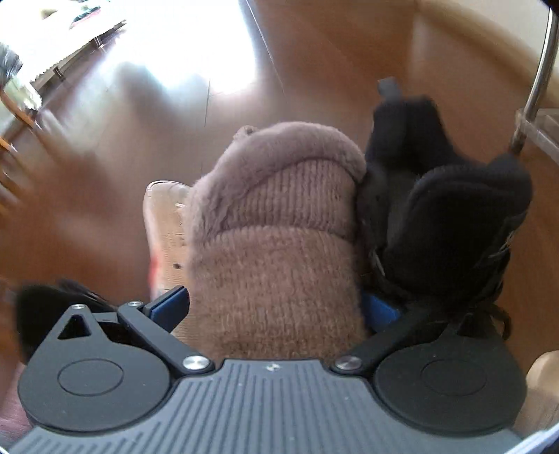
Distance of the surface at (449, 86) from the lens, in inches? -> 13.7 inches
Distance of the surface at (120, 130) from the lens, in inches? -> 19.7 inches
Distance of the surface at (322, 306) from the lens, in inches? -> 4.1 inches
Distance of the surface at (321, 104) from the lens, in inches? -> 14.8 inches
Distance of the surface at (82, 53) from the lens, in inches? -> 62.7 inches
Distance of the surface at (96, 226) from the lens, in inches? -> 14.3 inches
